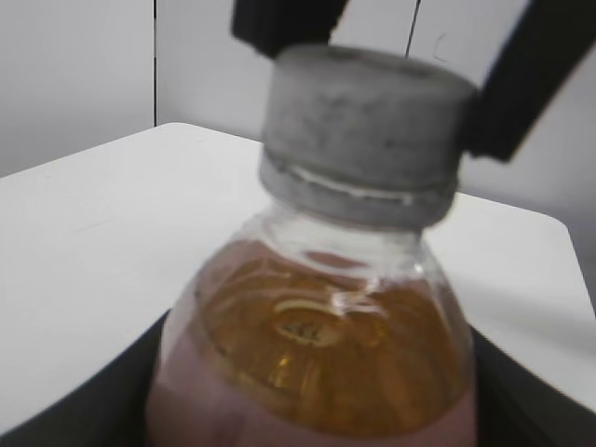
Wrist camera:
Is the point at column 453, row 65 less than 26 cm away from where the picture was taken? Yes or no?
no
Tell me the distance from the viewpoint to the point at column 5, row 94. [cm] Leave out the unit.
52.4
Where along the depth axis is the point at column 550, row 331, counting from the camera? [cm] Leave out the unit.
35.2
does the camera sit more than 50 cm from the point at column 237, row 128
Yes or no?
yes
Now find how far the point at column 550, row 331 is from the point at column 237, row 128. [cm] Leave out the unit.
48.5
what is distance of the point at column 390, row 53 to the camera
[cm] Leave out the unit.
57.2
